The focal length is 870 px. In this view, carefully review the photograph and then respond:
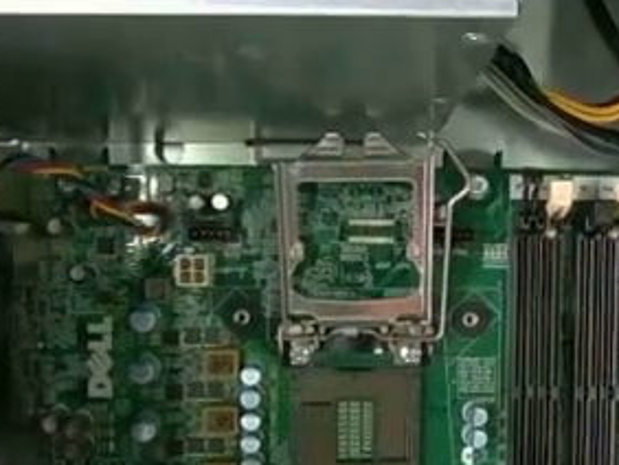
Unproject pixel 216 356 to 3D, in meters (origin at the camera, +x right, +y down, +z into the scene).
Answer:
(-0.030, 0.040, 0.281)

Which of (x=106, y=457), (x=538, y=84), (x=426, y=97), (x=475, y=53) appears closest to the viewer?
(x=475, y=53)

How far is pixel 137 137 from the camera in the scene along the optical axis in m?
0.283

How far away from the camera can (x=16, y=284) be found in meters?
0.287

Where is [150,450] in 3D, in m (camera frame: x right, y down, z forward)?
(-0.052, 0.072, 0.285)

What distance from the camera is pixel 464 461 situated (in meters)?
0.281

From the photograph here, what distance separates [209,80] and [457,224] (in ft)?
0.375

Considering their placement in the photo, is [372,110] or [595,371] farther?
[595,371]

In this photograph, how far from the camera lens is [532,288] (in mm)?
277

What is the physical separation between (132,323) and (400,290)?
87 millimetres

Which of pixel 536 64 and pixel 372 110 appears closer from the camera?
pixel 372 110

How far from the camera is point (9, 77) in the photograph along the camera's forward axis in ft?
0.657

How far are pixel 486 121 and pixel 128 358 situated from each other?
0.469 feet

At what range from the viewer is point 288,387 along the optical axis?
0.283 meters

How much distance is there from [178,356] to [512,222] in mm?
118

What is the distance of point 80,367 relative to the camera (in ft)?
0.945

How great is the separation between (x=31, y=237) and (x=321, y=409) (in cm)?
10.7

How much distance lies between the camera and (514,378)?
276 mm

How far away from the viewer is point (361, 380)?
281 millimetres

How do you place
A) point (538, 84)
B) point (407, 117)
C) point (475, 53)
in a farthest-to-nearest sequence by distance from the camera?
point (538, 84) > point (407, 117) > point (475, 53)

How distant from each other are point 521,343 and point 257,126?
0.108 metres

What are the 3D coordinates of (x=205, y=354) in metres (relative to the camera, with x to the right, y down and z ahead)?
(-0.034, 0.040, 0.285)

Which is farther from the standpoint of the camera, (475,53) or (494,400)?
(494,400)
